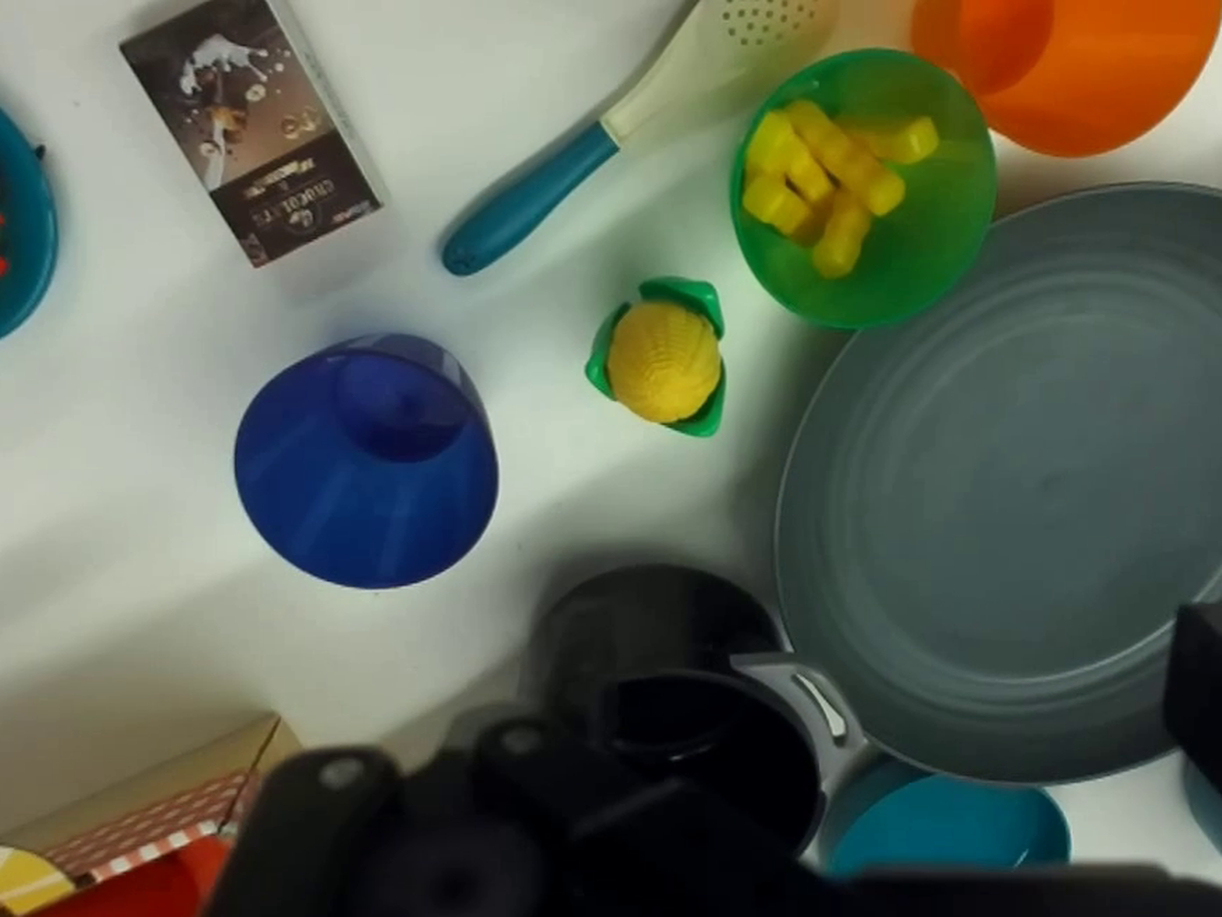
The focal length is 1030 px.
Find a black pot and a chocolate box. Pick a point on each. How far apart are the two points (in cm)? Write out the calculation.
Black pot: pixel (648, 631), depth ≈ 35.5 cm
Chocolate box: pixel (260, 133), depth ≈ 32.4 cm
Gap in the image plane ≈ 20.1 cm
Depth gap = 35.5 − 32.4 = 3.1 cm
Total distance = √(gap in the image plane² + depth gap²) = √(20.1² + 3.1²) = 20.3 cm
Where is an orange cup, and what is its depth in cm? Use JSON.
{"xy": [1091, 70], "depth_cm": 33.4}
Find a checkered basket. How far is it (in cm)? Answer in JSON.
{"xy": [140, 825], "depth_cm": 35.0}
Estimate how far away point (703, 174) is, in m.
0.364
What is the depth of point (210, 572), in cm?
39.9
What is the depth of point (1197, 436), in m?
0.420
